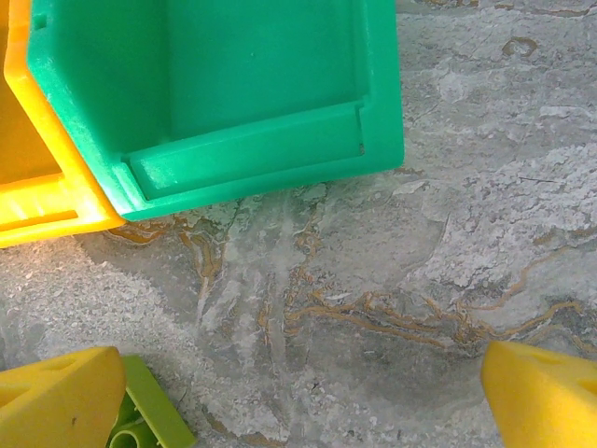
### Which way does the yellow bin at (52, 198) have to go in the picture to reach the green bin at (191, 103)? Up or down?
up

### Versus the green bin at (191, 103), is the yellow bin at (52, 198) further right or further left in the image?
left

